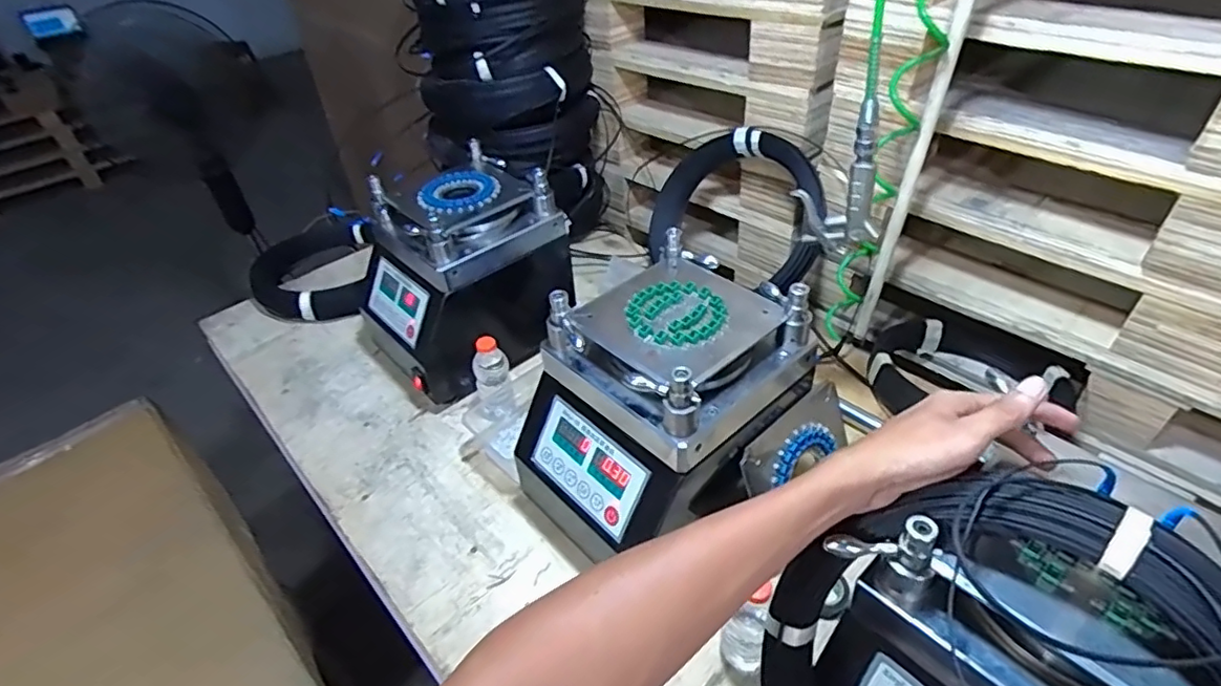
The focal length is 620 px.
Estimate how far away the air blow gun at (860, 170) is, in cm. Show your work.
Opposite edges: (866, 95), (866, 243)
Physical span: about 16.5 cm
Span in the image = 243 - 95 = 148 px
Depth = focal length * physical span / span in the image = 620 * 16.5 / 148 = 69.1 cm
